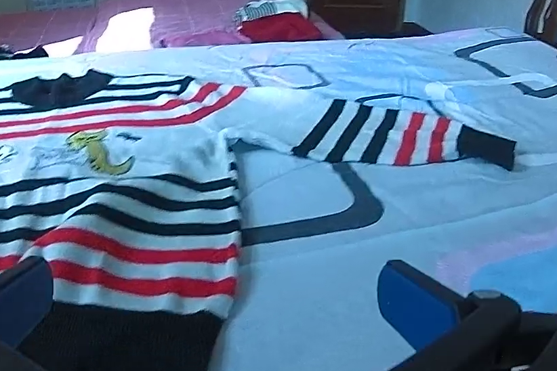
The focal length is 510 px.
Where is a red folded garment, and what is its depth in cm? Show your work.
Pixel: (281, 27)
Endpoints: (240, 28), (315, 25)
Size in pixels = sqrt((315 - 240)**2 + (28 - 25)**2) = 75 px
Real size ~ 27.3 cm
Depth = focal length * real size / size in pixels = 510 * 27.3 / 75 = 185.6 cm
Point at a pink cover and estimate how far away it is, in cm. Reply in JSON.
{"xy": [156, 20], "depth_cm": 198.1}
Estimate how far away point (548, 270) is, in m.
0.37
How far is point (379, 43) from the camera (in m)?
0.91
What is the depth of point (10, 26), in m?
2.18
